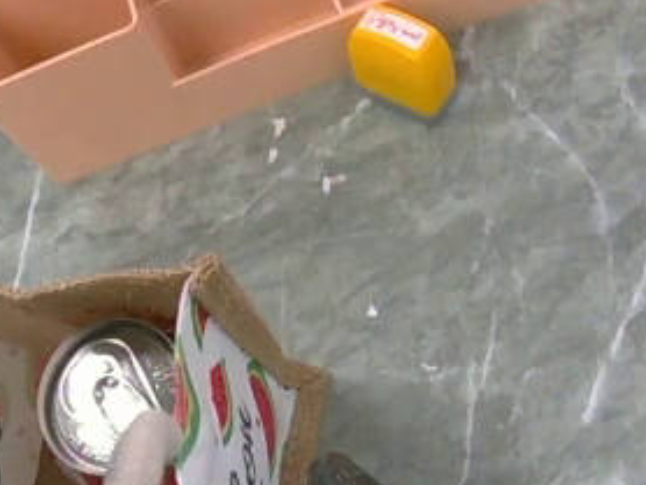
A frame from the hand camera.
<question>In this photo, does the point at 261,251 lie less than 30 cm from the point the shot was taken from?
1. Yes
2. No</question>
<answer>2</answer>
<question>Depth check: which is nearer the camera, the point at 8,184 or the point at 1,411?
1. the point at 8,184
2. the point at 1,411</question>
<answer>2</answer>
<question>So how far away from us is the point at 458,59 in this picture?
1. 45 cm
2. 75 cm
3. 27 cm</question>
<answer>1</answer>
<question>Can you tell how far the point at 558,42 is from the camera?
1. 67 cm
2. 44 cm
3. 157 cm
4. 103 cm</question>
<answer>2</answer>
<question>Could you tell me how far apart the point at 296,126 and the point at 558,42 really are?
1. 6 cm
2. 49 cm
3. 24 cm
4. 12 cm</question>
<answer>4</answer>
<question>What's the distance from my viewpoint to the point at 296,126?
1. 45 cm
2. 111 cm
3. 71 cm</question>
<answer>1</answer>
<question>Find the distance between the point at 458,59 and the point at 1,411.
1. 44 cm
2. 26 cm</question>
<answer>2</answer>
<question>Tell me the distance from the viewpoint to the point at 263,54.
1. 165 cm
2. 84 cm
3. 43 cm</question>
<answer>3</answer>
